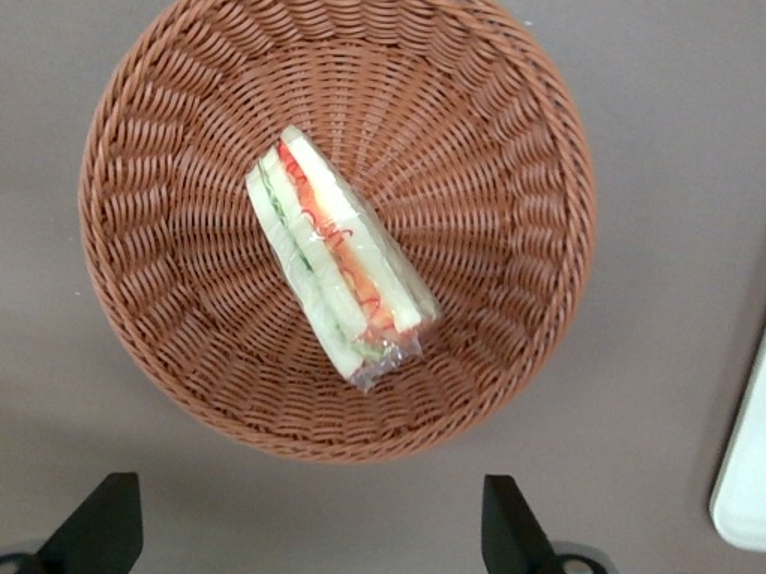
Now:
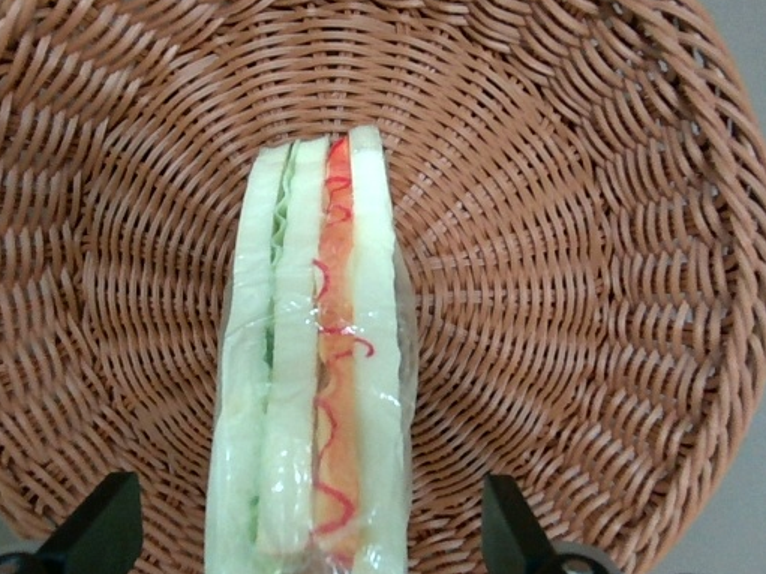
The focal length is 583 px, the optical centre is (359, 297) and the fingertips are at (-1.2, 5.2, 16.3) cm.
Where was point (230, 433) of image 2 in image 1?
[310, 307]
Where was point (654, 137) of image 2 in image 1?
[491, 71]
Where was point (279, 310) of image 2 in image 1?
[300, 243]
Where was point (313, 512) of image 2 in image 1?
[364, 313]
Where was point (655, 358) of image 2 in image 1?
[538, 197]
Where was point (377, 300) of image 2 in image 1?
[340, 208]
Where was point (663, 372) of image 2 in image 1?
[544, 203]
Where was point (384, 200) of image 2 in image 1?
[318, 159]
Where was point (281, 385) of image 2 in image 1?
[317, 272]
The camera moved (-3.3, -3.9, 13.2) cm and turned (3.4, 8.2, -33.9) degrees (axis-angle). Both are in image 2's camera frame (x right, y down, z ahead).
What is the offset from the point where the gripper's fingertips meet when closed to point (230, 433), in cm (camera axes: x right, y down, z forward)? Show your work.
In image 1: (310, 307)
Lens distortion: small
Without the rotation = (310, 307) rotated by (-3.4, -8.2, 33.9) degrees = (222, 286)
Shift in y = 286 − 433 = -147 px
Pixels from centre = 286 − 297 = -11 px
Depth = (focal length × move down − pixels from centre × move ahead) ÷ shift = (583 × (-3.9) − (-11) × 13.2) ÷ (-147) = (-2273.7 − (-145.2)) ÷ (-147) = -2128.5 ÷ (-147) = 14.5 cm
Right of the camera = (x − centre x) × depth ÷ focal length = (230 − 359) × 14.5 ÷ 583 = -3.2 cm
Down from the camera = (y − centre y) × depth ÷ focal length = (433 − 297) × 14.5 ÷ 583 = 3.4 cm
Offset = (right, down, depth) − fingertips = (-3.2, 3.4, 14.5) − (-1.2, 5.2, 16.3) = (-2.0, -1.8, -1.8) cm
Is that point where the fingertips would close? no
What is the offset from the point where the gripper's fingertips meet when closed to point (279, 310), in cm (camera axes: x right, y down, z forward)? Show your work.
In image 1: (300, 243)
Lens distortion: small
Without the rotation = (300, 243) rotated by (-3.4, -8.2, 33.9) degrees = (251, 227)
Shift in y = 227 − 310 = -83 px
Pixels from centre = 227 − 297 = -70 px
Depth = (focal length × move down − pixels from centre × move ahead) ÷ shift = (583 × (-3.9) − (-70) × 13.2) ÷ (-83) = (-2273.7 − (-924)) ÷ (-83) = -1349.7 ÷ (-83) = 16.3 cm
Right of the camera = (x − centre x) × depth ÷ focal length = (279 − 359) × 16.3 ÷ 583 = -2.2 cm
Down from the camera = (y − centre y) × depth ÷ focal length = (310 − 297) × 16.3 ÷ 583 = 0.4 cm
Offset = (right, down, depth) − fingertips = (-2.2, 0.4, 16.3) − (-1.2, 5.2, 16.3) = (-1.0, -4.8, 0.0) cm
Is that point where the fingertips would close? no
